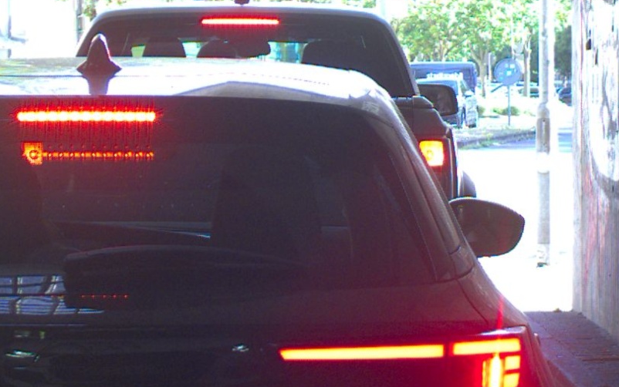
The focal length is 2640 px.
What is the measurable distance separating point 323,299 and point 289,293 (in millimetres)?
65

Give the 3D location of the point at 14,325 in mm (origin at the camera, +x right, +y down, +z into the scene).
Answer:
(-488, 217, 4389)

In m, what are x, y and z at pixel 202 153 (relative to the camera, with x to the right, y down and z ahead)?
(-0.20, -0.07, 4.85)

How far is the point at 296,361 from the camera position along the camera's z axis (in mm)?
4291

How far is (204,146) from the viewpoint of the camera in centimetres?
471

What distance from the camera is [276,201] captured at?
4721 mm

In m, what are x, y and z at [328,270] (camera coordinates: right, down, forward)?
(0.03, 0.13, 4.60)

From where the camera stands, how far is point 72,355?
4318 millimetres

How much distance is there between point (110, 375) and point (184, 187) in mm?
514

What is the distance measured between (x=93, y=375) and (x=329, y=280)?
19.3 inches

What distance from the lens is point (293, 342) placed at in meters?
4.38

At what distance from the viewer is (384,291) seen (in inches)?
176

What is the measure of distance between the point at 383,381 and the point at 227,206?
47cm

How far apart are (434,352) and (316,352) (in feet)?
0.74

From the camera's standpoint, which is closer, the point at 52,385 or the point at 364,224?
the point at 52,385

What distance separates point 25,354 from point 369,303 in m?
0.62

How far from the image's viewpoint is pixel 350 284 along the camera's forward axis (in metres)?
4.54

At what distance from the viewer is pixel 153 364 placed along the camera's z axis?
4.34 m

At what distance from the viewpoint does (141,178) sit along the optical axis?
477cm
